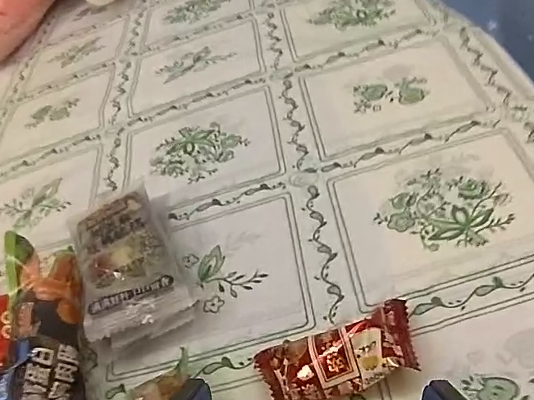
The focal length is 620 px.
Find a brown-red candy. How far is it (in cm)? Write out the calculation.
Pixel: (338, 355)
Opposite edges: (268, 388), (410, 333)
Apparent size = sqrt((410 - 268)^2 + (388 - 333)^2) = 152 px
True size ≈ 4.9 cm
Depth = focal length * true size / apparent size = 620 * 4.9 / 152 = 20.0 cm
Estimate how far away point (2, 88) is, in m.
0.436
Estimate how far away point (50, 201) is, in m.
0.318
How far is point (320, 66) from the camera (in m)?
0.334
